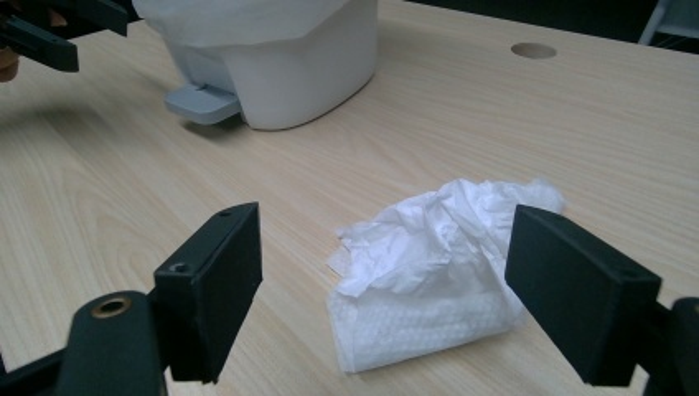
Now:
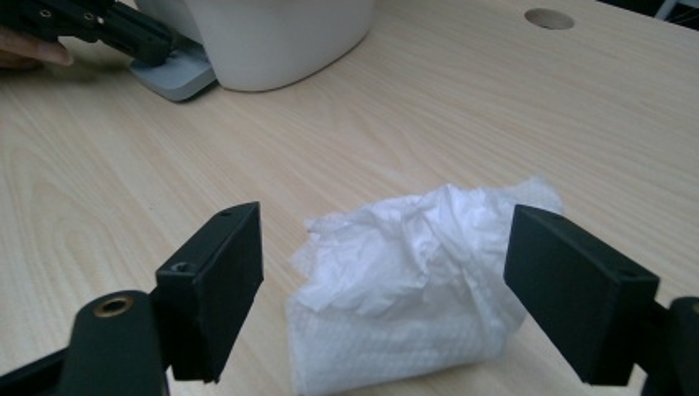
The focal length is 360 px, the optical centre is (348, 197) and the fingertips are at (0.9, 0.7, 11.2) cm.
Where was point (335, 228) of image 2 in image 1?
[365, 229]
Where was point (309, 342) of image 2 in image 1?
[351, 327]
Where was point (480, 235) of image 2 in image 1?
[492, 215]
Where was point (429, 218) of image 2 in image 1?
[447, 205]
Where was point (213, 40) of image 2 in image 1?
[243, 84]
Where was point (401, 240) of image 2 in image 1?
[424, 229]
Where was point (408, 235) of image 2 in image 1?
[431, 221]
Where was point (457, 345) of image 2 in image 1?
[483, 317]
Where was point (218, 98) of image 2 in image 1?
[248, 137]
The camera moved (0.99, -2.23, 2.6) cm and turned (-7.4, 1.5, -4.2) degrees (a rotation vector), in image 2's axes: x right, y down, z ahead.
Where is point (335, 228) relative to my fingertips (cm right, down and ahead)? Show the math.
Same point in image 1: (365, 229)
Lens distortion: small
With the camera's turn undone = (365, 229) rotated by (7.4, -1.5, 4.2) degrees = (355, 183)
Shift in y = 183 - 228 = -45 px
Pixels from centre = 183 - 197 = -14 px
Depth = (focal length · move down - pixels from centre · move ahead) / shift = (360 · (-2.23) - (-14) · 2.6) / (-45) = (-802.8 - (-36.4)) / (-45) = -766.4 / (-45) = 17.0 cm
Right of the camera = (x - centre x) · depth / focal length = (335 - 348) · 17.0 / 360 = -0.6 cm
Down from the camera = (y - centre y) · depth / focal length = (228 - 197) · 17.0 / 360 = 1.5 cm
Offset = (right, down, depth) - fingertips = (-0.6, 1.5, 17.0) - (0.9, 0.7, 11.2) = (-1.5, 0.8, 5.8) cm
Is that point where the fingertips would close? no
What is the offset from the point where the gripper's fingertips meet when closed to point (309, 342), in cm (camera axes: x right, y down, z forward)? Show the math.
Same point in image 1: (351, 327)
Lens distortion: small
With the camera's turn undone = (351, 327) rotated by (7.4, -1.5, 4.2) degrees = (334, 276)
Shift in y = 276 - 342 = -66 px
Pixels from centre = 276 - 197 = 79 px
Depth = (focal length · move down - pixels from centre · move ahead) / shift = (360 · (-2.23) - 79 · 2.6) / (-66) = (-802.8 - 205.4) / (-66) = -1008.2 / (-66) = 15.3 cm
Right of the camera = (x - centre x) · depth / focal length = (309 - 348) · 15.3 / 360 = -1.7 cm
Down from the camera = (y - centre y) · depth / focal length = (342 - 197) · 15.3 / 360 = 6.2 cm
Offset = (right, down, depth) - fingertips = (-1.7, 6.2, 15.3) - (0.9, 0.7, 11.2) = (-2.6, 5.5, 4.1) cm
Is that point where the fingertips would close? no
